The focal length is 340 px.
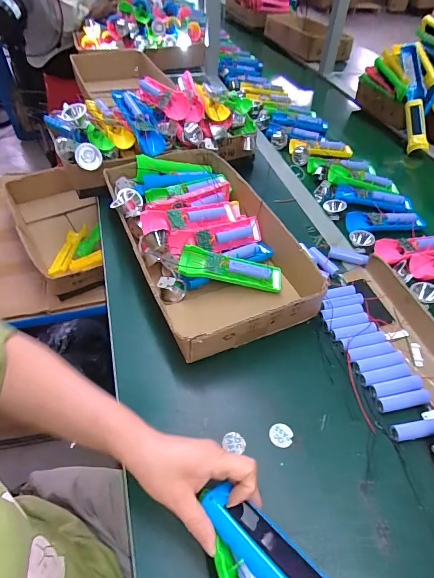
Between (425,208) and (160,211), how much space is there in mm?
762

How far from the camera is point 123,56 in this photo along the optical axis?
108.3 centimetres

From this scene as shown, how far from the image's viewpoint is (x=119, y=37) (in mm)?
1248

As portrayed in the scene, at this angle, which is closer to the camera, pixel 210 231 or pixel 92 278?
pixel 210 231

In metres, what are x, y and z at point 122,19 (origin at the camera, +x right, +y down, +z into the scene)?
(-0.307, -0.883, 1.185)

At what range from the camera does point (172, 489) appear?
0.937 ft

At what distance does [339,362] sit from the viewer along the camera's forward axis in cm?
45.8

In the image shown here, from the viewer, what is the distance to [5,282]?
0.798 m

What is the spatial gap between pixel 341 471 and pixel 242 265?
0.969ft

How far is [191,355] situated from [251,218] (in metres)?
0.269

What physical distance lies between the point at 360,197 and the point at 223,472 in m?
0.624

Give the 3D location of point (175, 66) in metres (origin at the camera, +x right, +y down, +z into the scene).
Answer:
(-0.140, -0.760, 1.225)

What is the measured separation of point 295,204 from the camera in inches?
28.78

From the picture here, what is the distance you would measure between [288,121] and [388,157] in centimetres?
35.6

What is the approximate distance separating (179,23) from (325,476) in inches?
54.61

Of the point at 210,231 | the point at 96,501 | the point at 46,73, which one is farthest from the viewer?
the point at 46,73

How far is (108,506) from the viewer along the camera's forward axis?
0.429 m

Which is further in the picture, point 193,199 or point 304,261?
point 193,199

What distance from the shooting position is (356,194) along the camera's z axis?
71.7cm

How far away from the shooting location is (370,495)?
34.8 centimetres

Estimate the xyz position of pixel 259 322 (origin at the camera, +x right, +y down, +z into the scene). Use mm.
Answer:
(55, 44, 435)

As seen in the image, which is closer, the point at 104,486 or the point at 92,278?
the point at 104,486

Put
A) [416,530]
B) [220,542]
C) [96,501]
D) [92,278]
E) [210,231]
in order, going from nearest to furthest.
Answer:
[220,542]
[416,530]
[96,501]
[210,231]
[92,278]
